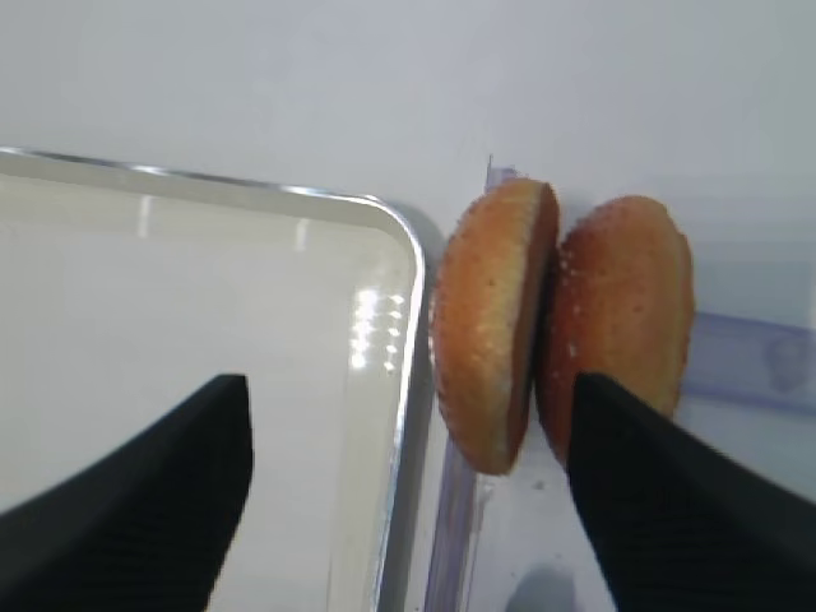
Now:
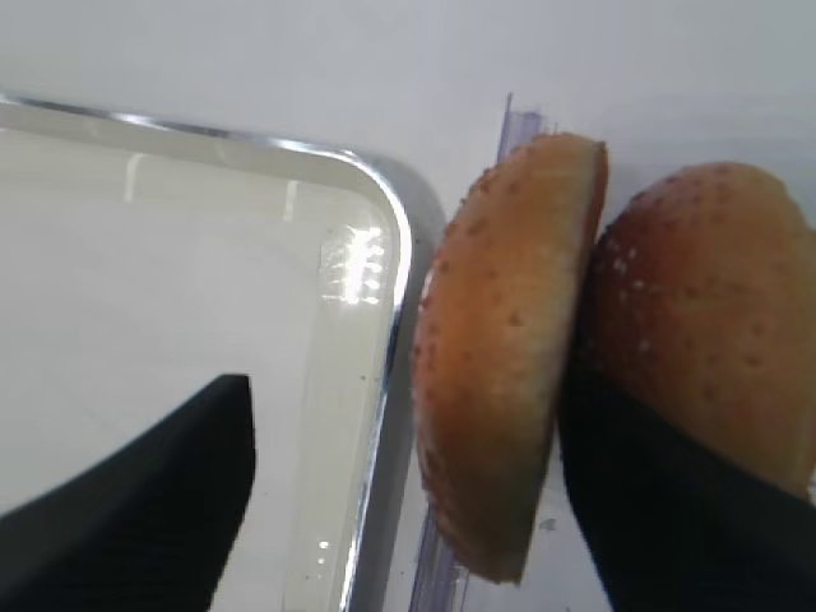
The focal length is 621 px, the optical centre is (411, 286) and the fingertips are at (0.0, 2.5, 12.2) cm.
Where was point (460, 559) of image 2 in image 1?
[466, 451]
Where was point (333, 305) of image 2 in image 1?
[364, 318]
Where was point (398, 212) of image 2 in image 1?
[413, 242]
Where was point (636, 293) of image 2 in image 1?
[572, 278]
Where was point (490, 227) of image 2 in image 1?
[474, 232]
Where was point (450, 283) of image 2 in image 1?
[452, 268]
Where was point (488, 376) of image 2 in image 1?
[476, 316]
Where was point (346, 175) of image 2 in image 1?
[372, 216]
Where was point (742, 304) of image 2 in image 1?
[630, 276]
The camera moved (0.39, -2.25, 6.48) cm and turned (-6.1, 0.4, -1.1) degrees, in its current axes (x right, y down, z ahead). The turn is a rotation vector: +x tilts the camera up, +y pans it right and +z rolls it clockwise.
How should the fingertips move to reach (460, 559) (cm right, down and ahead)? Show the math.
Match in image 1: (466, 451)
Lens distortion: small
With the camera's turn undone = (466, 451) rotated by (6.1, -0.4, 1.1) degrees = (458, 383)
Disparity in y = 383 - 559 = -176 px
Pixels from centre = 383 - 286 = 97 px
Depth = (focal length · move down - pixels from centre · move ahead) / disparity = (621 · (-2.25) - 97 · 6.48) / (-176) = (-1397.25 - 628.56) / (-176) = -2025.81 / (-176) = 11.5 cm
Right of the camera = (x - centre x) · depth / focal length = (460 - 411) · 11.5 / 621 = 0.9 cm
Down from the camera = (y - centre y) · depth / focal length = (559 - 286) · 11.5 / 621 = 5.1 cm
Offset = (right, down, depth) - fingertips = (0.9, 5.1, 11.5) - (0.0, 2.5, 12.2) = (0.9, 2.6, -0.7) cm
Would closing now pinch that exact spot? no
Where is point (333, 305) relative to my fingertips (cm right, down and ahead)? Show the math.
Match in image 1: (364, 318)
Lens distortion: small
With the camera's turn undone = (364, 318) rotated by (6.1, -0.4, 1.1) degrees = (360, 251)
Disparity in y = 251 - 305 = -54 px
Pixels from centre = 251 - 286 = -35 px
Depth = (focal length · move down - pixels from centre · move ahead) / disparity = (621 · (-2.25) - (-35) · 6.48) / (-54) = (-1397.25 - (-226.8)) / (-54) = -1170.45 / (-54) = 21.7 cm
Right of the camera = (x - centre x) · depth / focal length = (333 - 411) · 21.7 / 621 = -2.7 cm
Down from the camera = (y - centre y) · depth / focal length = (305 - 286) · 21.7 / 621 = 0.7 cm
Offset = (right, down, depth) - fingertips = (-2.7, 0.7, 21.7) - (0.0, 2.5, 12.2) = (-2.7, -1.8, 9.5) cm
Would closing now pinch that exact spot? no
